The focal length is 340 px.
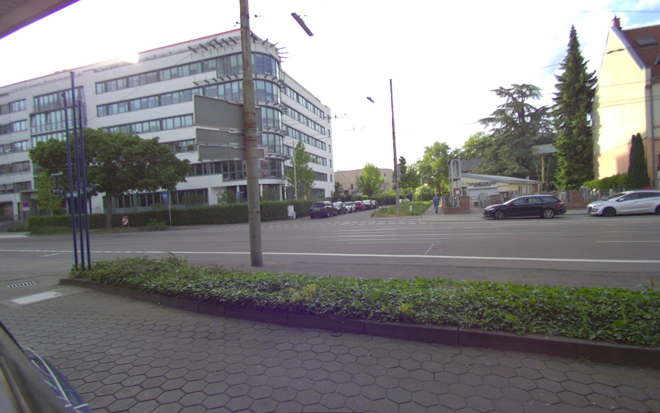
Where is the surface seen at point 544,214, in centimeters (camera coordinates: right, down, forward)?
(1422, 61, 2222)

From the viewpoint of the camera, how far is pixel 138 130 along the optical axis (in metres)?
46.1

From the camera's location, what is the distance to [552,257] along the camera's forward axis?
9.02 meters

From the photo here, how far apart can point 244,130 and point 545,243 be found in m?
9.89

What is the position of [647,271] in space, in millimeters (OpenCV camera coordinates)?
(6777, 1349, 7213)

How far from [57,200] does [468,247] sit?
50.2 m

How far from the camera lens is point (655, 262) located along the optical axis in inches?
309

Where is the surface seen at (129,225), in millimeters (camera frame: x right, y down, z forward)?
(-20809, 2116, 36511)

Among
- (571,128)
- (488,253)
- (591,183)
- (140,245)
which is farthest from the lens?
(571,128)

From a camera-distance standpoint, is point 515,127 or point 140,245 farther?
point 515,127

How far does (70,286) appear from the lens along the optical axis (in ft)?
24.9

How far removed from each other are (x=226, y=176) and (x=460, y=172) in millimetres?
29322

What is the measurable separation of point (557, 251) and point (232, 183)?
120 ft

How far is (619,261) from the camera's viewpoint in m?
8.18

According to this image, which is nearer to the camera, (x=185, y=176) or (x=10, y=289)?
(x=10, y=289)

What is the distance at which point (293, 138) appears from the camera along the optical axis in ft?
181

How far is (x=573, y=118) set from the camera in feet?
123

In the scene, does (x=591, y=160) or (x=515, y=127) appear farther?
(x=515, y=127)

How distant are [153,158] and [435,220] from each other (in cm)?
2534

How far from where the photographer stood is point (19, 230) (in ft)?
138

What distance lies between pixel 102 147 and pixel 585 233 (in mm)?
33474

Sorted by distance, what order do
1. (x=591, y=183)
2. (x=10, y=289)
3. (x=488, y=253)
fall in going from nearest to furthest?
(x=10, y=289)
(x=488, y=253)
(x=591, y=183)

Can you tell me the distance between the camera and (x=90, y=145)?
31.9 m
